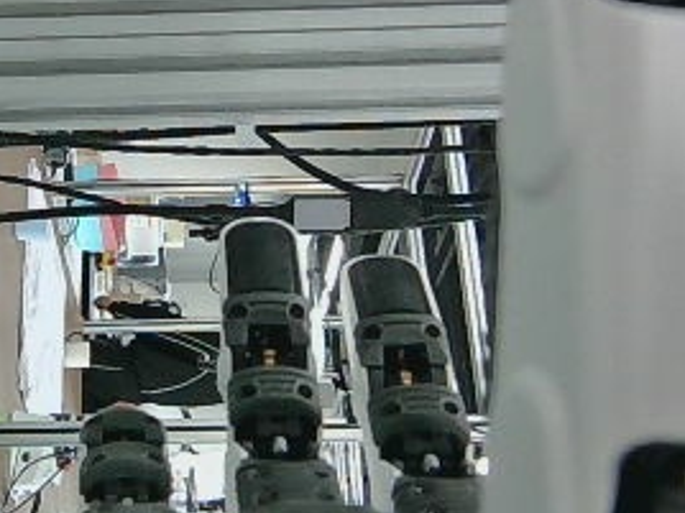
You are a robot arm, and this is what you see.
Query: Guess how far pixel column 584, row 322 is from the lens. Report lengths in m. A rough figure will do.
Result: Approximately 0.09m.
Query: For this image, determine the depth of pixel column 509, row 195. Report lengths in m. A rough figure will do.
Result: Roughly 0.10m.
Query: Which is at a greater distance from the camera, pixel column 292, row 6 or pixel column 241, row 302?
Result: It's pixel column 292, row 6.
